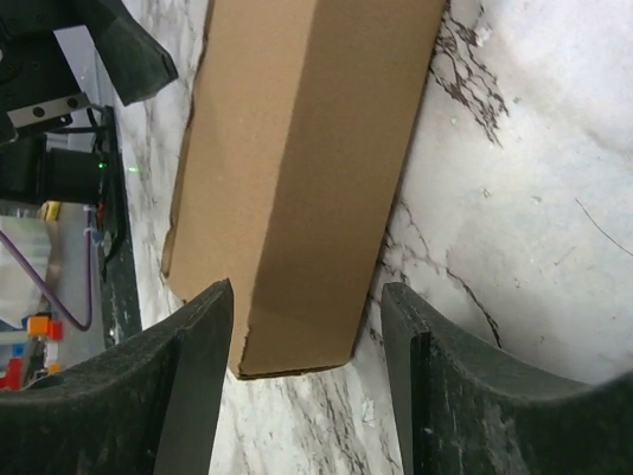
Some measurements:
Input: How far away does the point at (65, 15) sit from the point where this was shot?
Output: 10.6 in
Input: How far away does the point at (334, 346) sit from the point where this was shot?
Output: 7.3 in
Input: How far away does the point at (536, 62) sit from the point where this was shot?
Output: 5.4 in
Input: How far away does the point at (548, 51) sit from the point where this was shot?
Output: 5.3 in
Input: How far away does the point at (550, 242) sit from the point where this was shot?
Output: 5.2 in
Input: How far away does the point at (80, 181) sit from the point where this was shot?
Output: 21.1 in
